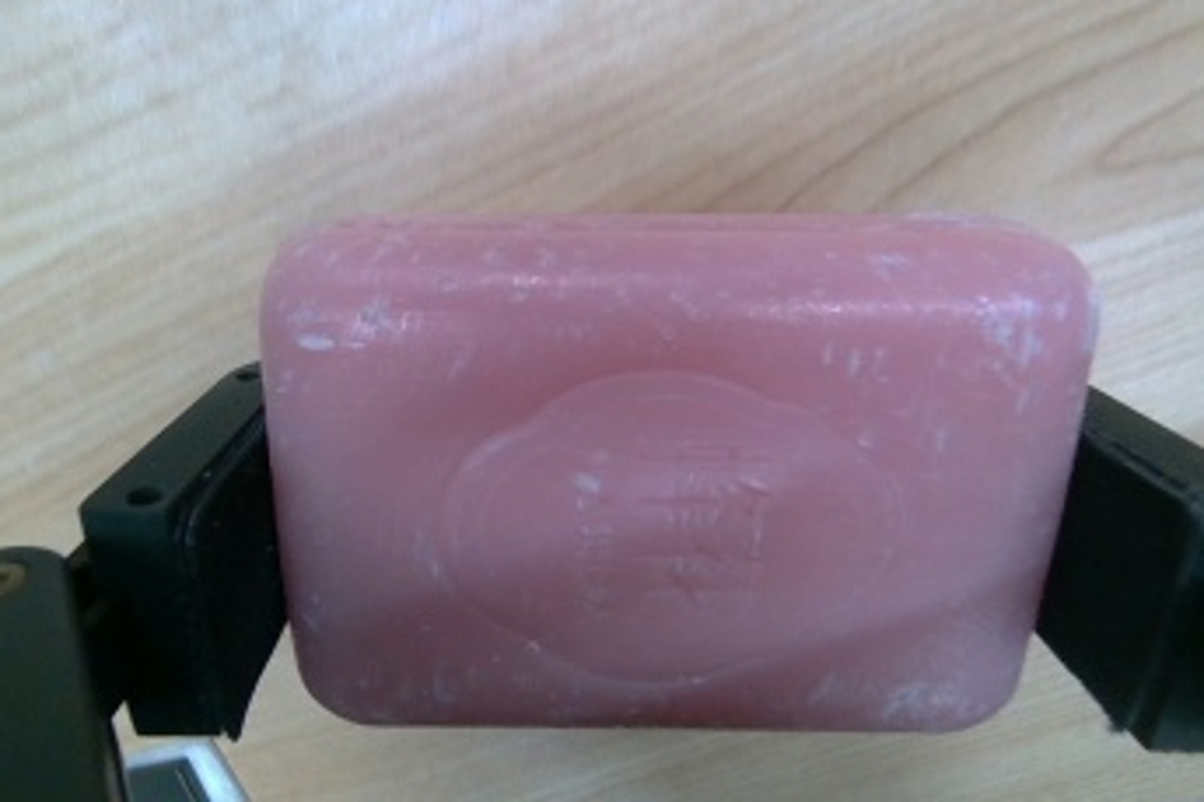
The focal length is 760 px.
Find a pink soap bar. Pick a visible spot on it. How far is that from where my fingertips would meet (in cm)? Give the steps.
Where the fingertips would meet: pixel (628, 395), depth: about 11.2 cm
Pink soap bar: pixel (677, 443), depth: about 6.5 cm
Forward = object depth - fingertip depth = 6.5 - 11.2 = -4.7 cm
Right of the fingertips: about 0.0 cm
Down from the fingertips: about 0.3 cm
Total distance = sqrt(forward^2 + right^2 + down^2) = sqrt((-4.7)^2 + 0.0^2 + 0.3^2) = 4.7 cm
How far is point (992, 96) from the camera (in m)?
0.104
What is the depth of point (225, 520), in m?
0.070
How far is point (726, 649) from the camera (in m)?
0.072
